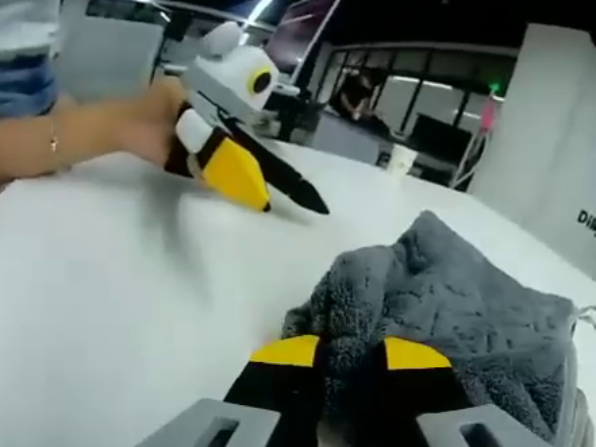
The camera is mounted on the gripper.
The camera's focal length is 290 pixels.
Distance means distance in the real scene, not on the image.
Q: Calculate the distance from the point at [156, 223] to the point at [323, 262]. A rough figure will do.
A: around 153 millimeters
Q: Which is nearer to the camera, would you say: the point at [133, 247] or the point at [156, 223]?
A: the point at [133, 247]
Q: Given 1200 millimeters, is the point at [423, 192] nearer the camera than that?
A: yes
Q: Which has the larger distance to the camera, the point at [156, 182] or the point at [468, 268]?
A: the point at [156, 182]
